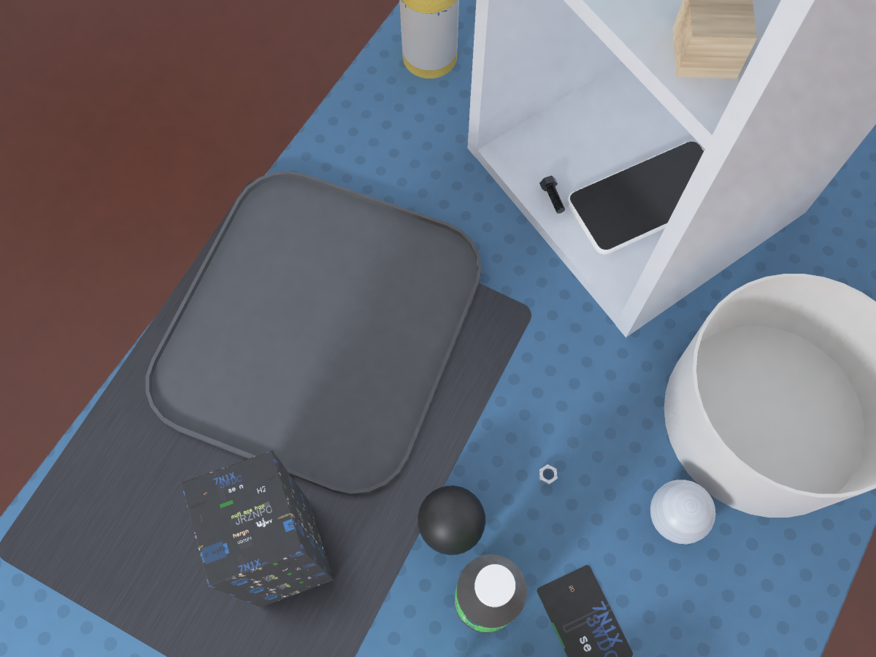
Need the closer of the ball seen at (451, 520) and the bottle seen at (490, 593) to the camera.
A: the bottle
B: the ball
A: the bottle
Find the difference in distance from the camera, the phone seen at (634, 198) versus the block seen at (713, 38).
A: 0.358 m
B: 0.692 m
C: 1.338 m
A: 0.358 m
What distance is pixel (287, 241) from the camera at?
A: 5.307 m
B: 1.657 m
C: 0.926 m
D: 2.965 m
C: 0.926 m
